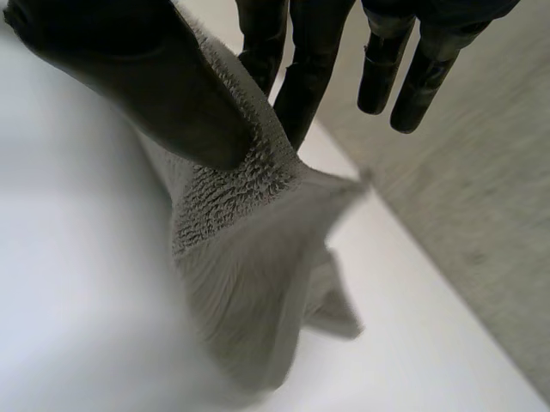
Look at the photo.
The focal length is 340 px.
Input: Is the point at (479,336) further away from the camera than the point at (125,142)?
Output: Yes.
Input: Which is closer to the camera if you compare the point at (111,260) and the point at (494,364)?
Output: Looking at the point at (111,260) and the point at (494,364), the camera sits closer to the point at (111,260).
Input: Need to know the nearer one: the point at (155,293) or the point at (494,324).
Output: In the depth comparison of the point at (155,293) and the point at (494,324), the closer one is the point at (155,293).
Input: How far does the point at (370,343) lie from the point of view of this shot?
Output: The distance between the lens and the point at (370,343) is 407 millimetres.
